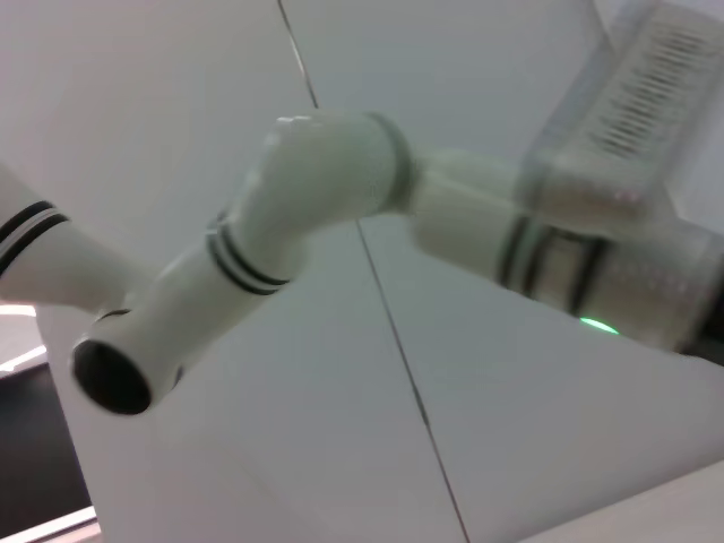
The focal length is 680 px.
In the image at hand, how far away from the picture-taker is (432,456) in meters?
0.80

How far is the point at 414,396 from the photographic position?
805 millimetres

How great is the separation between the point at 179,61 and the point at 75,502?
253.0 cm

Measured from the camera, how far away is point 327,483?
2.585 ft

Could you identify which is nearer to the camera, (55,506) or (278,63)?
(278,63)

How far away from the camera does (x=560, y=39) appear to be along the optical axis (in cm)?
84.2

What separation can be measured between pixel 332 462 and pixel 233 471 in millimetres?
111

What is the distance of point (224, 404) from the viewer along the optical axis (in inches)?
30.77

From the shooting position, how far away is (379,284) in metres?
0.81

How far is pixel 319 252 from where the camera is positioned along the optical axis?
80.1 cm

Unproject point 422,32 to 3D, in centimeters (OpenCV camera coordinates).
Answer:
(6.3, -28.9, 82.4)

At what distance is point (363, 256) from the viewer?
2.649ft

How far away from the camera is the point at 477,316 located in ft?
2.69

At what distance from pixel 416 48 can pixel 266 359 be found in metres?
0.41

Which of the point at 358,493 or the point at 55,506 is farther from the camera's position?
the point at 55,506

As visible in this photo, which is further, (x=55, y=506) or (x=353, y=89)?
(x=55, y=506)

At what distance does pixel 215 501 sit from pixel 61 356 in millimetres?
235

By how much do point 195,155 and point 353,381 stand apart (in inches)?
12.55

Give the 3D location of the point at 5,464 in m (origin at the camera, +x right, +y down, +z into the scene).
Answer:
(-1.475, 0.774, 2.796)

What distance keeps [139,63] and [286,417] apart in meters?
0.44

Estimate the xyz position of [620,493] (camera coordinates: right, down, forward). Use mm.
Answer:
(299, 263, 825)
